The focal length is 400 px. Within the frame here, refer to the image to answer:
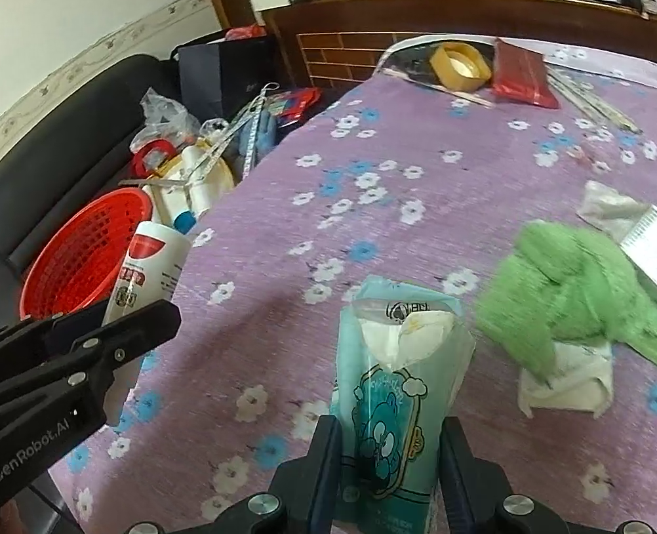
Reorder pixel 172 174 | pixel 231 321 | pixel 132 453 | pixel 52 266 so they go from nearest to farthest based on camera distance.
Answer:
pixel 132 453
pixel 231 321
pixel 52 266
pixel 172 174

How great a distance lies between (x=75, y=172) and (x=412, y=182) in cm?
114.5

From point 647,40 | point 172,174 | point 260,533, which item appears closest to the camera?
point 260,533

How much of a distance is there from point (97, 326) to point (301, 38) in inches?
47.69

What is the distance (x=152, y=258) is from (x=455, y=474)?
0.514 ft

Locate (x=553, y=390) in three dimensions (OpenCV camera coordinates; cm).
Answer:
(12.5, 6.7, 19.2)

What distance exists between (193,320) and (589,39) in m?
0.85

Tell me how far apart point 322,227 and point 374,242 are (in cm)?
5.2

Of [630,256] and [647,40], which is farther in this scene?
[647,40]

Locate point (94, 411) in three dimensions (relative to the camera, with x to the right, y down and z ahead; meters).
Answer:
(-0.082, 0.045, 0.114)

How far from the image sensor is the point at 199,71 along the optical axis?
111.1 cm

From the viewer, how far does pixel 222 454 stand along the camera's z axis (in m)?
0.23

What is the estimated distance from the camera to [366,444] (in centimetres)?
10.6

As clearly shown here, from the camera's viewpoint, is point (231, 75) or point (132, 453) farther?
point (231, 75)

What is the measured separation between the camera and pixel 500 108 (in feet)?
1.40

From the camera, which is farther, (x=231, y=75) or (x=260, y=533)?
(x=231, y=75)

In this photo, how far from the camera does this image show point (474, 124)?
0.41 metres

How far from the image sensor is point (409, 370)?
4.34 inches

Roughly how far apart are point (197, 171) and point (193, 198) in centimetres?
8.1

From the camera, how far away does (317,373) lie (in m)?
0.25

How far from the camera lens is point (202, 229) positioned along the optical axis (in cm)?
40.2

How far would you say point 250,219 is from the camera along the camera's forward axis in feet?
1.28

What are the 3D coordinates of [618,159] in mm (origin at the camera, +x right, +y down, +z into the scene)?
(283, -121, 317)
